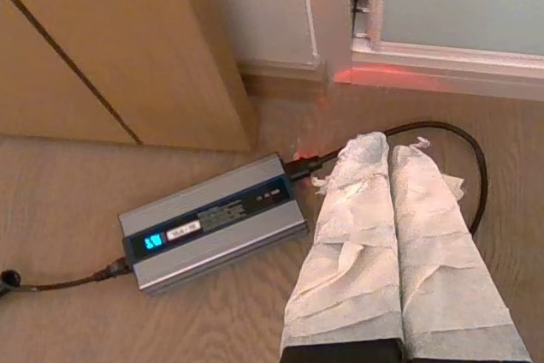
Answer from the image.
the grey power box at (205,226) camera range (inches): 28
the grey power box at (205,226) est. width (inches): 4
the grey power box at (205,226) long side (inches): 9
